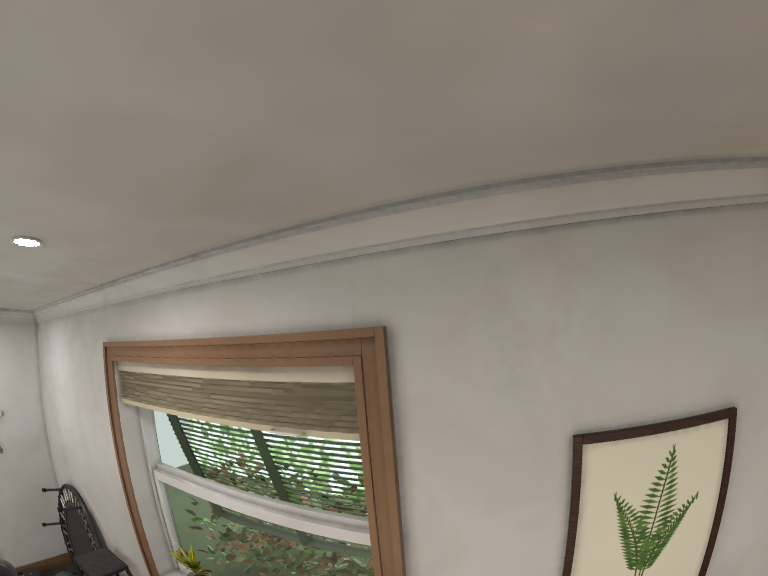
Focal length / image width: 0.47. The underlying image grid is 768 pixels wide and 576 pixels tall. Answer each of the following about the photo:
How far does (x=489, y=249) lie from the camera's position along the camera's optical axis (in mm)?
814

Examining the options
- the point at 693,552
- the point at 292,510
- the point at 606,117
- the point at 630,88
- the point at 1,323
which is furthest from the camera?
the point at 1,323

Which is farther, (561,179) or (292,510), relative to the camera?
(292,510)

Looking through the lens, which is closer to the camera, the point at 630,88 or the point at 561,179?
the point at 630,88

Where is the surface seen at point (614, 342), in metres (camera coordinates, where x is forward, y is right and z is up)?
(0.685, 0.514, -0.122)

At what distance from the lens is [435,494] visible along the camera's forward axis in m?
0.81

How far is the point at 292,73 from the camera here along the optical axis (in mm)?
362

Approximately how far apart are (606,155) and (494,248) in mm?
335

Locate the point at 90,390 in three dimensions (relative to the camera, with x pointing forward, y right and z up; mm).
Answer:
(1561, -1721, -601)

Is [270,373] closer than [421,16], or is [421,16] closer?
[421,16]

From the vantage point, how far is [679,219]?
63.7cm

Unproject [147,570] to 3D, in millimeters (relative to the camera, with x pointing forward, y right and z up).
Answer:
(1328, -1395, -1667)

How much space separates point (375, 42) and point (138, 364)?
1.64m

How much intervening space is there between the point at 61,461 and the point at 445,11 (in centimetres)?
358.2

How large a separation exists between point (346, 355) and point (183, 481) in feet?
4.08

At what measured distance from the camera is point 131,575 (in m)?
1.30

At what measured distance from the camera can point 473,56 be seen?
35.1 centimetres

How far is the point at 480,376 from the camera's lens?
797 mm

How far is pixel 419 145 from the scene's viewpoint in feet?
1.87

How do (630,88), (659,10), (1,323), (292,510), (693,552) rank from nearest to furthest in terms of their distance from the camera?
(659,10), (630,88), (693,552), (292,510), (1,323)

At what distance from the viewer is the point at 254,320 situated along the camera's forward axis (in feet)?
3.49

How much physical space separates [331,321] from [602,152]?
76.9 centimetres

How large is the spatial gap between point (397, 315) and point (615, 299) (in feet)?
1.72
